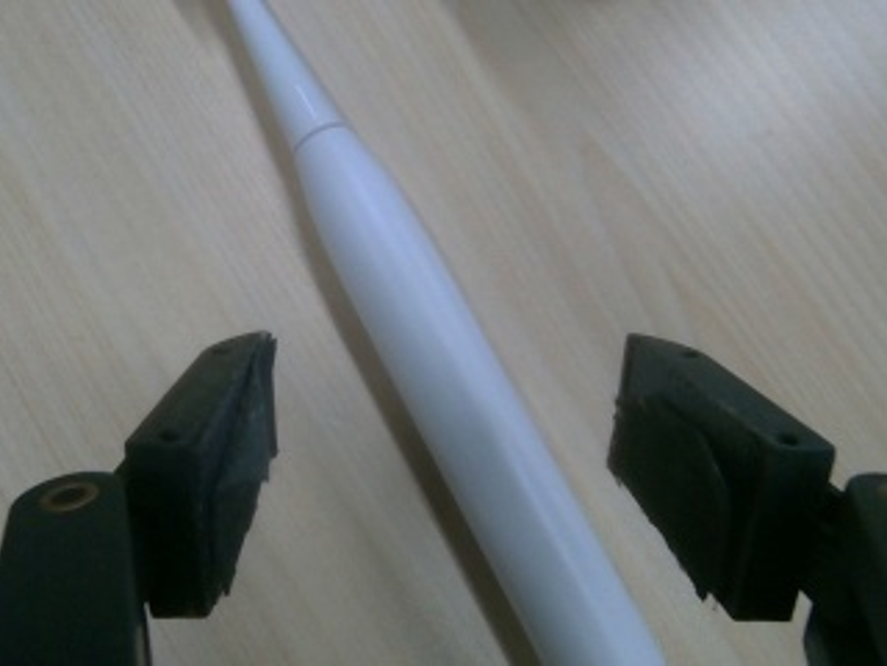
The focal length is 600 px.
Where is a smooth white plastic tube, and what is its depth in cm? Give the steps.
Position in the image: (528, 520)
Edge pixels: (385, 364), (473, 316)
Span in pixels = √((473 − 385)² + (364 − 316)²) = 100 px
Actual span ≈ 2.4 cm
Depth = focal length × actual span / span in pixels = 600 × 2.4 / 100 = 14.4 cm
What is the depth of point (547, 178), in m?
0.185
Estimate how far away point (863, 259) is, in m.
0.204
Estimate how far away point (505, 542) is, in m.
0.139
